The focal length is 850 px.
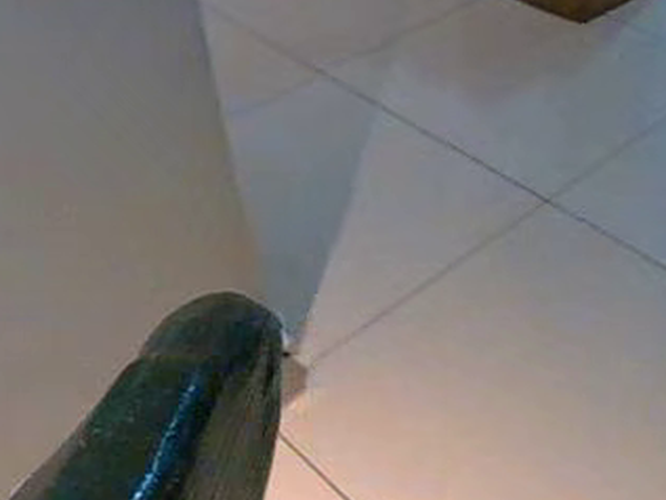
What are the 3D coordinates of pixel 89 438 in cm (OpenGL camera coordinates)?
(-2.0, -1.6, -7.3)

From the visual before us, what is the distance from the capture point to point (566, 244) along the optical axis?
3.530 ft

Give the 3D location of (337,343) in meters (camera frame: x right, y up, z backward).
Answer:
(0.007, -0.111, -1.003)

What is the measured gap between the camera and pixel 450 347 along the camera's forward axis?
3.209 ft

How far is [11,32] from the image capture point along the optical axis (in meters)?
0.620

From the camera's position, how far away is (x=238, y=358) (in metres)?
0.088

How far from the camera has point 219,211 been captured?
81.8 centimetres

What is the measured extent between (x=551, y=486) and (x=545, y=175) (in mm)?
494

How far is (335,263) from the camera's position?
1.099 metres

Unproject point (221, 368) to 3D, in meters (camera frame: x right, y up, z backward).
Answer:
(-0.010, -0.011, -0.083)

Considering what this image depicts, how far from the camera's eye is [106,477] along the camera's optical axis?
6.7 cm

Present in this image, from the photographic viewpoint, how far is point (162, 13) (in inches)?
26.76

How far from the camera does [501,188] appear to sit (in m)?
1.168
